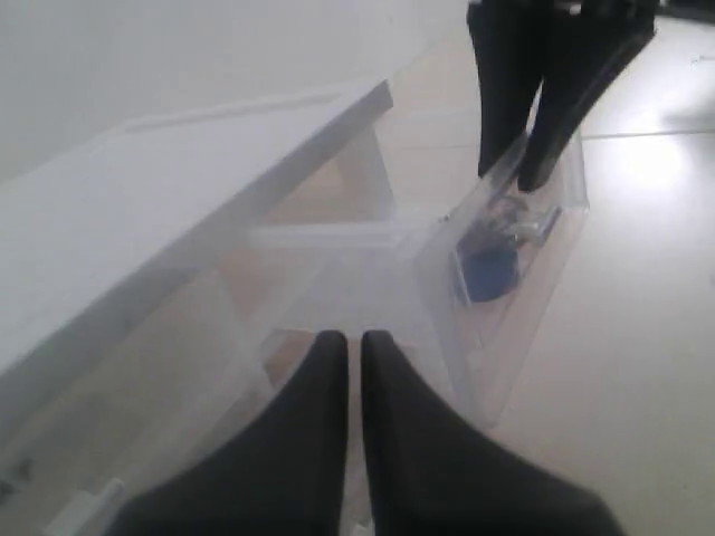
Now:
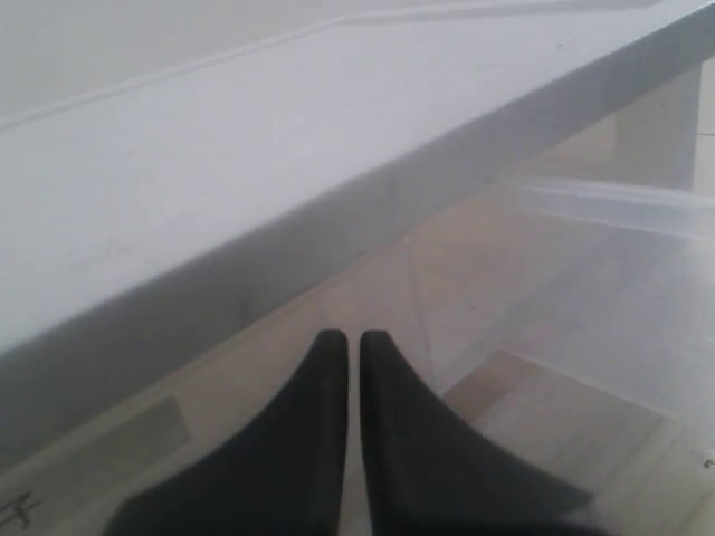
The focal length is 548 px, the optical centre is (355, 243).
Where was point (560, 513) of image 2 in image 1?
on the gripper
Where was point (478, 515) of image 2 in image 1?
on the gripper
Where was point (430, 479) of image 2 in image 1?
on the gripper
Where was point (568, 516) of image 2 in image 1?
on the gripper
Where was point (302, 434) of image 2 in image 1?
on the gripper
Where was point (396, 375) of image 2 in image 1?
on the gripper
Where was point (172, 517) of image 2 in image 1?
on the gripper
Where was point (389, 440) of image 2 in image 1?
on the gripper
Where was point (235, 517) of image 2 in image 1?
on the gripper
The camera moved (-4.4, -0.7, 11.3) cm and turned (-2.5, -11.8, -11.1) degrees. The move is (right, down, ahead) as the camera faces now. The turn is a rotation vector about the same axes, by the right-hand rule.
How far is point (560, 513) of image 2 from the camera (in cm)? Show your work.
Same point in image 1: it moves with the camera, so can't triangulate
Depth ≈ 5.1 cm
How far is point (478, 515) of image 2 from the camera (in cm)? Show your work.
Same point in image 1: it moves with the camera, so can't triangulate
Depth ≈ 5.0 cm
